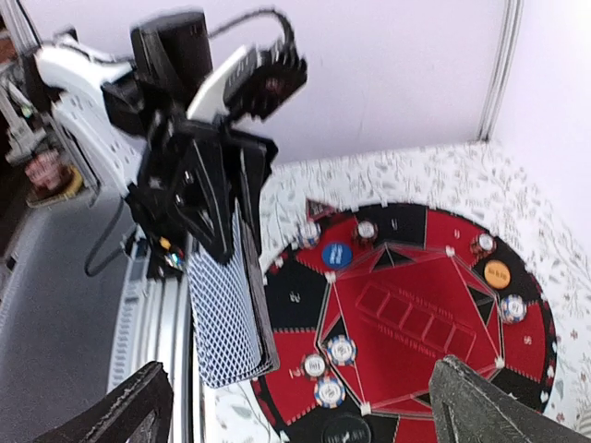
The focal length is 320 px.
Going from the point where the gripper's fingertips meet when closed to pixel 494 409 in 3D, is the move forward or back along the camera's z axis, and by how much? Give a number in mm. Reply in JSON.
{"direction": "back", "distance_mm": 36}

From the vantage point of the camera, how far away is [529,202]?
0.541m

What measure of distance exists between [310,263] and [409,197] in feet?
0.785

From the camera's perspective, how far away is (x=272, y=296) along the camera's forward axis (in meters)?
0.466

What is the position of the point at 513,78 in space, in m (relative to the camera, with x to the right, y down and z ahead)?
(0.506, -0.329, 0.563)

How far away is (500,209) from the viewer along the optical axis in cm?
53.7

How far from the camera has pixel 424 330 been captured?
15.86 inches

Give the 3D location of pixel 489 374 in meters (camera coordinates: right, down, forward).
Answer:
(0.266, 0.213, 0.342)

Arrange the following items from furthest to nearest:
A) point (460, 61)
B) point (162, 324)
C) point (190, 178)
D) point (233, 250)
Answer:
1. point (460, 61)
2. point (162, 324)
3. point (190, 178)
4. point (233, 250)

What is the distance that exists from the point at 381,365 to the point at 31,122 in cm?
140.9

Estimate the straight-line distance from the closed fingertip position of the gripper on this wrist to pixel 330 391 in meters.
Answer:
0.317

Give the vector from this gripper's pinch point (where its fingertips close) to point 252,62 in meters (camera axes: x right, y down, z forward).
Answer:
(-0.026, -0.140, 0.067)

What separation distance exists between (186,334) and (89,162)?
50.2 cm

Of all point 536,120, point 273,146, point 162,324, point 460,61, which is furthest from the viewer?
point 460,61

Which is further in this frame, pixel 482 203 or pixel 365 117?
pixel 365 117

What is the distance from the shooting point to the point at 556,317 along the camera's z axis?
0.373 meters

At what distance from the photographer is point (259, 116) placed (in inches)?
7.99

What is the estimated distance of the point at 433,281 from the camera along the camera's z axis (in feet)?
1.485

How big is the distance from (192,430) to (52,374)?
28.2cm

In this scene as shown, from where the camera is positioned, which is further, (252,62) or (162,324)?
(162,324)

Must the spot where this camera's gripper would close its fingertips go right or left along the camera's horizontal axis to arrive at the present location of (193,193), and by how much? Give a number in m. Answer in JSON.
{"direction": "left", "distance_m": 0.072}

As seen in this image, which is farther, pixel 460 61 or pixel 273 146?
pixel 460 61

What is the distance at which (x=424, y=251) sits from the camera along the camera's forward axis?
49.3 centimetres

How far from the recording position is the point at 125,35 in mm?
476

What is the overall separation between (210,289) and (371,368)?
11.61 inches

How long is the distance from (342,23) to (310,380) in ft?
1.991

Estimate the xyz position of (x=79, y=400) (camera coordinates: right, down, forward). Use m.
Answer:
(-0.338, 0.281, 0.353)
